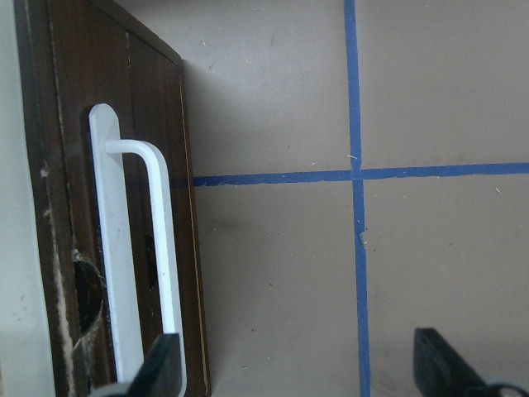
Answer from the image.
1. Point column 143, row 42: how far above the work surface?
Approx. 3.6 inches
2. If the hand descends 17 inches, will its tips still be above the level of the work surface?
No
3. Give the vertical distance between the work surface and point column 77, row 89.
Approx. 7.1 inches
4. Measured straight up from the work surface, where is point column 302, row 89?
Approx. 0.0 inches
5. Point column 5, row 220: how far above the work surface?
Approx. 8.8 inches
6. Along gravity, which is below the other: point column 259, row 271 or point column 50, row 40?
Point column 259, row 271
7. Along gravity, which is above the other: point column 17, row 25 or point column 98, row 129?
Point column 17, row 25
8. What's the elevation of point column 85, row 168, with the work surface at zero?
Approx. 7.1 inches
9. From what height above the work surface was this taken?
Approx. 14.4 inches
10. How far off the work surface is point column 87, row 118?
Approx. 6.8 inches
